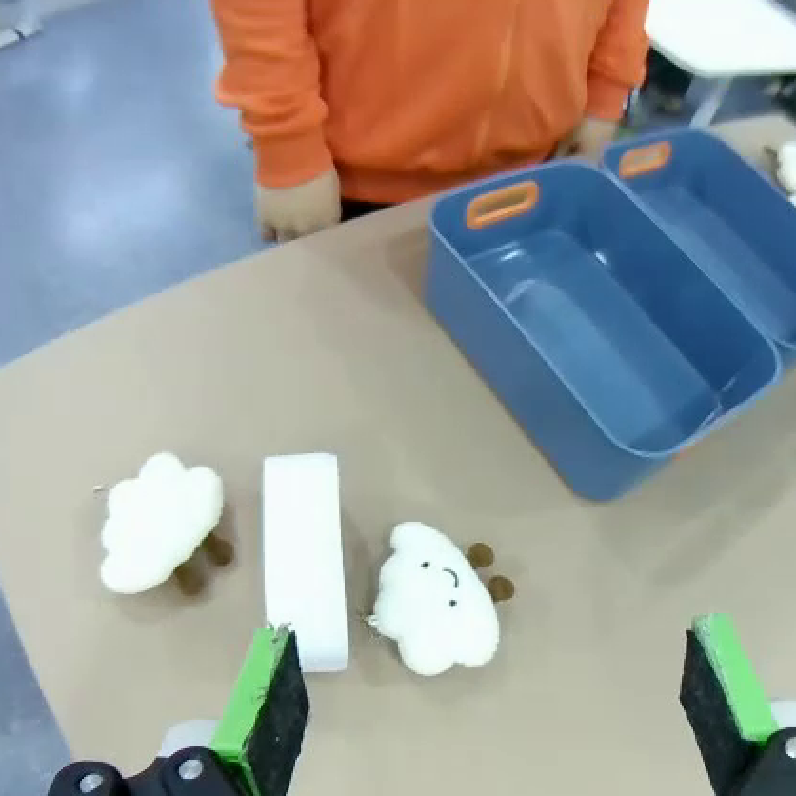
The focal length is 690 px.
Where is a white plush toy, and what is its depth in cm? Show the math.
Pixel: (435, 608)
Edges: (388, 556), (481, 664)
Span in pixels = √((481 - 388)² + (664 - 556)²) = 143 px
True span ≈ 9.5 cm
Depth = focal length · true span / span in pixels = 690 · 9.5 / 143 = 45.8 cm
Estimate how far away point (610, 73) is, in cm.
74.5
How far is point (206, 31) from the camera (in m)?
2.218
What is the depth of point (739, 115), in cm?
238.6
